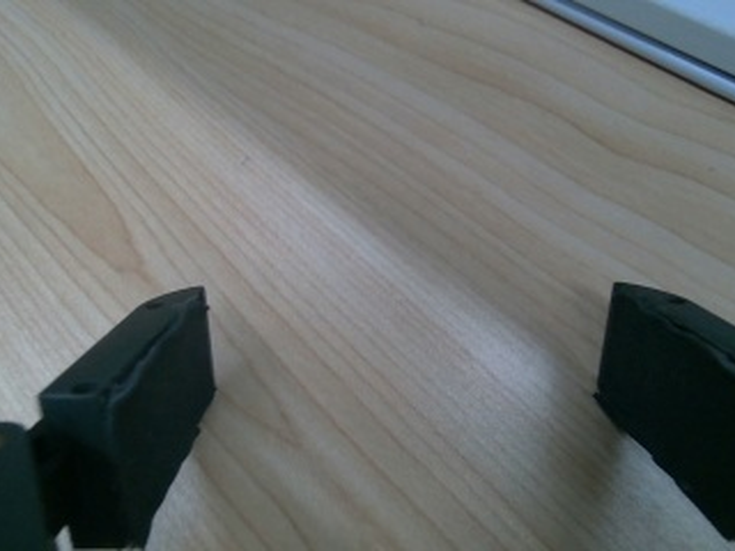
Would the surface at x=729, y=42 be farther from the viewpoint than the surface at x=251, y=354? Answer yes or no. Yes
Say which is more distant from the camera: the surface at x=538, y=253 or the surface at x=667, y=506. Out of the surface at x=538, y=253 and the surface at x=667, y=506, the one further from the camera is the surface at x=538, y=253.
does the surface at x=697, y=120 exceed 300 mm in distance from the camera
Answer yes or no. No
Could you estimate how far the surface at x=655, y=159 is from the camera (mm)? The photo places the surface at x=655, y=159 at a depth of 130 mm.
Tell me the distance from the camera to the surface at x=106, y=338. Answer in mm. From the lens, the surface at x=106, y=338 is about 70 mm away.
